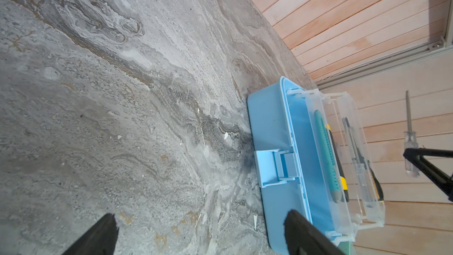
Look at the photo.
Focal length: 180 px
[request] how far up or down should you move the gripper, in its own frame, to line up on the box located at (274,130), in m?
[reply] It's 0.061 m down.
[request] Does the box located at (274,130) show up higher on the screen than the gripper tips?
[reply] Yes.
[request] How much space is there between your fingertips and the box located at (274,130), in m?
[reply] That's about 0.233 m.
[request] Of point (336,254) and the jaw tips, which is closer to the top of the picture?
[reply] The jaw tips are nearer the top of the picture than point (336,254).
